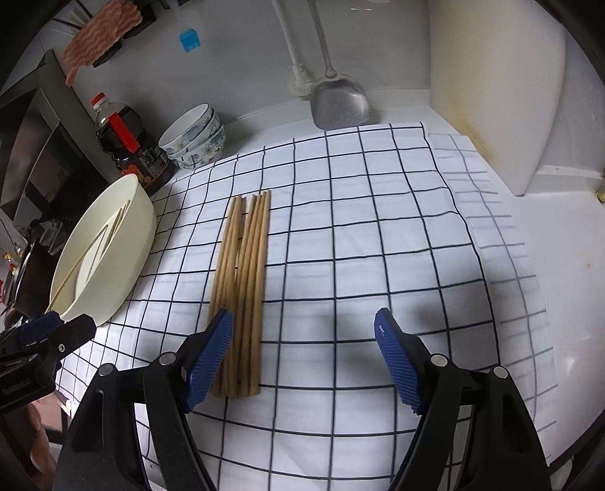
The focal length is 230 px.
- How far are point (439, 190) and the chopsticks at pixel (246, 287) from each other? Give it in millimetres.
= 234
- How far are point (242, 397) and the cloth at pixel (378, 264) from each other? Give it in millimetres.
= 167
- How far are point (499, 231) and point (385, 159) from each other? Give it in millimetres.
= 166
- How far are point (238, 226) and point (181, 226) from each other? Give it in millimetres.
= 106
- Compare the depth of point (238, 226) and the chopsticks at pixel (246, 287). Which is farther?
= point (238, 226)
